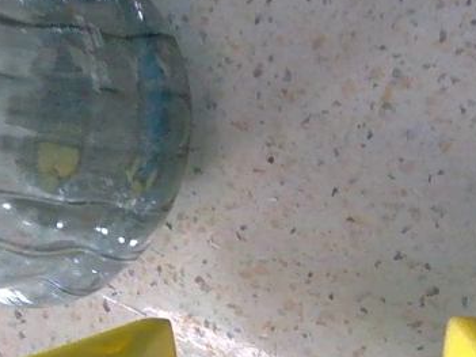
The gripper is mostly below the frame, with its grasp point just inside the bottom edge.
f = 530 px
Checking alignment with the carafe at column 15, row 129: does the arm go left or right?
It's left for the carafe at column 15, row 129.
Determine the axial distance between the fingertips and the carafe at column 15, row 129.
3.2 cm.
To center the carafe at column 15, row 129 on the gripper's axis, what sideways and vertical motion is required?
Go 6.1 cm to the left and 2.7 cm up.
